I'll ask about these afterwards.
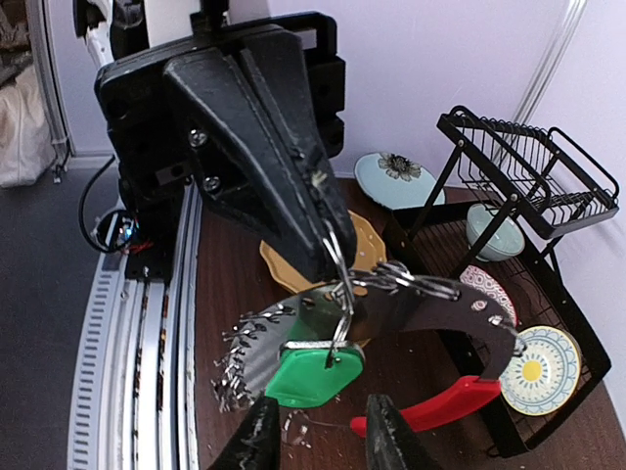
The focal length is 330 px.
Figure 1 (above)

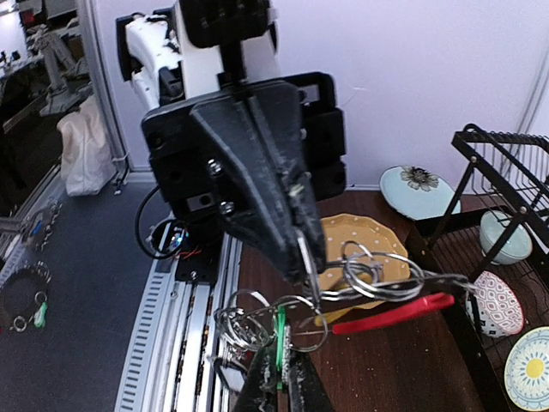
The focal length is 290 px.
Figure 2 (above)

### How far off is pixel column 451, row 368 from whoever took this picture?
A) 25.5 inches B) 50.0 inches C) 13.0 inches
C

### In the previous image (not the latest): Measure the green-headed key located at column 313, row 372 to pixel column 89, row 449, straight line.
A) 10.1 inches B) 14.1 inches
B

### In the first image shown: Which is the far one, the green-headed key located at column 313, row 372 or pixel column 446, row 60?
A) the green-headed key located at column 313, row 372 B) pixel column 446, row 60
B

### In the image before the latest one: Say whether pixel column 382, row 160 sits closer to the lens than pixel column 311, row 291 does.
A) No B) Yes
A

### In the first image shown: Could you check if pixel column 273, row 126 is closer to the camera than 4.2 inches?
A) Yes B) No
A

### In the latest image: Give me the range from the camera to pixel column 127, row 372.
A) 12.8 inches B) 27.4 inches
A

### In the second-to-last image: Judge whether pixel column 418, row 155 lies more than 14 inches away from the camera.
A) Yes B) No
A

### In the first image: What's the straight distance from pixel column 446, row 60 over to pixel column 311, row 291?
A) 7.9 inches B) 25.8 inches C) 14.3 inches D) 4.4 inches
B

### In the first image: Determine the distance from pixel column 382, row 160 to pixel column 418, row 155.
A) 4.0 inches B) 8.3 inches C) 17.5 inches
A

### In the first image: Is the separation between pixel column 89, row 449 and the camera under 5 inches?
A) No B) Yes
A

